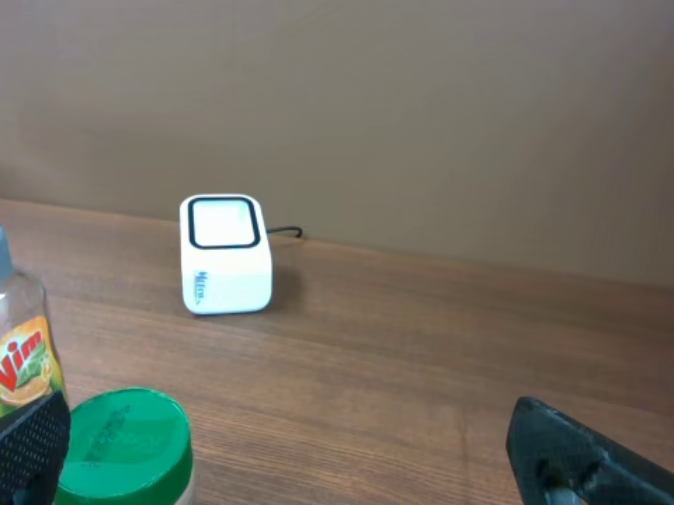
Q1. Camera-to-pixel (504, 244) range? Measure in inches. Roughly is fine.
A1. 24

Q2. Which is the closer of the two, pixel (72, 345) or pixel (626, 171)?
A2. pixel (72, 345)

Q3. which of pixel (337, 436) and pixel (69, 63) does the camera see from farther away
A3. pixel (69, 63)

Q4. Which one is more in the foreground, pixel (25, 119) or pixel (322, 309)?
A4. pixel (322, 309)

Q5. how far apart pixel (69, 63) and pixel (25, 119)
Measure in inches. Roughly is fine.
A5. 5

